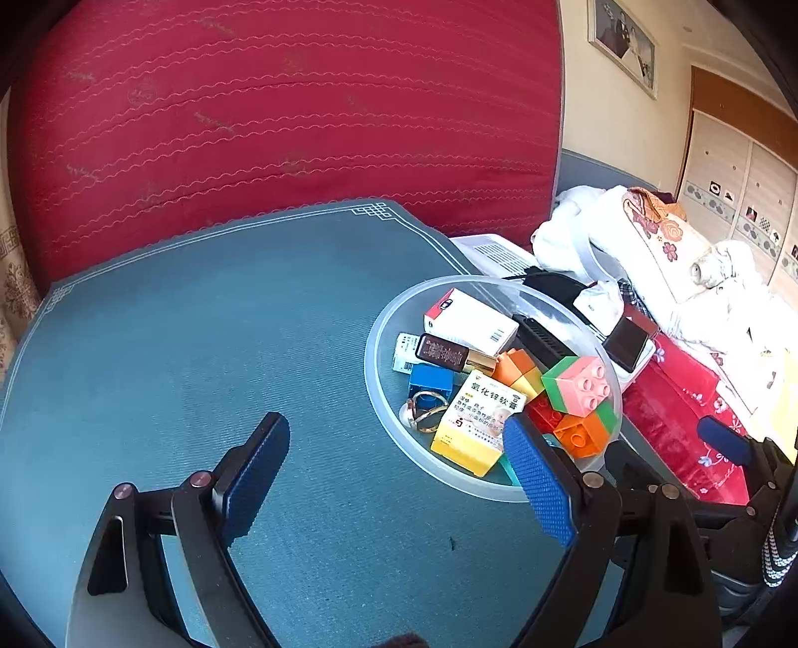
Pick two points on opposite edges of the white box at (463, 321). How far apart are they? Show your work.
Actual span ≈ 7.9 cm
Edge pixels: (432, 305), (509, 345)
Apparent span = √((509 − 432)² + (345 − 305)²) = 87 px
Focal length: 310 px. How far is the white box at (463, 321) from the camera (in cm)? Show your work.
Distance from the camera = focal length × actual span ÷ apparent span = 310 × 7.9 ÷ 87 = 28.1 cm
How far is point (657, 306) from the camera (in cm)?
77.4
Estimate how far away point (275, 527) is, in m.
0.161
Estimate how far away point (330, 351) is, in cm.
27.8
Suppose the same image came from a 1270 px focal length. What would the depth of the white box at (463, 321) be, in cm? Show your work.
Distance from the camera = focal length × actual span ÷ apparent span = 1270 × 7.9 ÷ 87 = 115.3 cm
